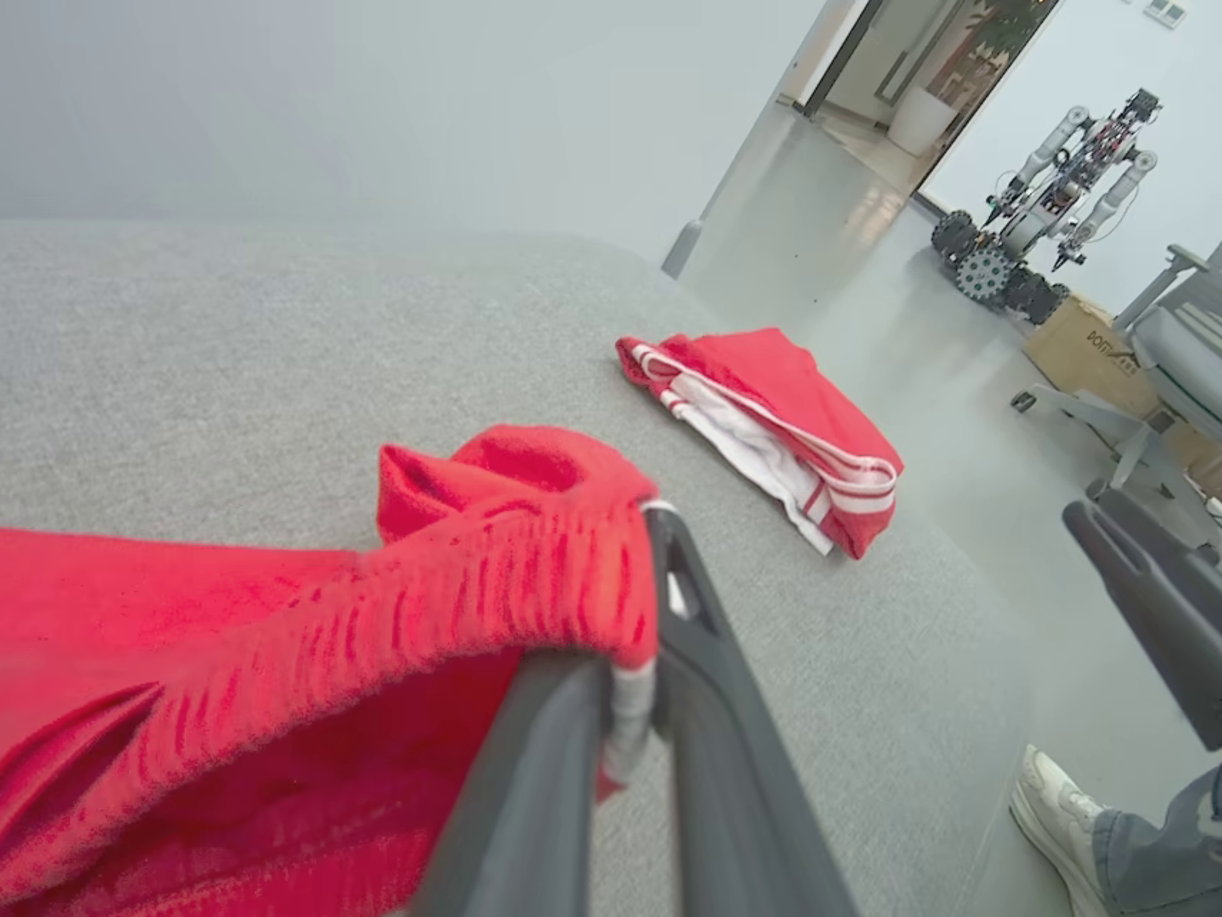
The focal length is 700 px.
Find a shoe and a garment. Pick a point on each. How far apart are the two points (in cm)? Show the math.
Shoe: at (1051, 806), depth ≈ 81.7 cm
Garment: at (740, 384), depth ≈ 41.3 cm
Offset in the image plane ≈ 63.0 cm
Depth offset = 81.7 - 41.3 = 40.4 cm
Total distance = √(offset in the image plane² + depth offset²) = √(63.0² + 40.4²) = 74.8 cm
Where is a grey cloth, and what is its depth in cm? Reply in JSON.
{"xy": [135, 381], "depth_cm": 24.9}
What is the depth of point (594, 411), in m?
0.38
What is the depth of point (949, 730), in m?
0.35
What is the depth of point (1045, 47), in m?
2.94
